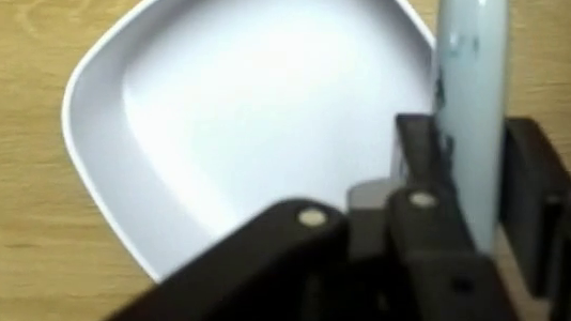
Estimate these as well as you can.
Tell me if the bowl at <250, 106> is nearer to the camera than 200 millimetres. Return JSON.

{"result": false}

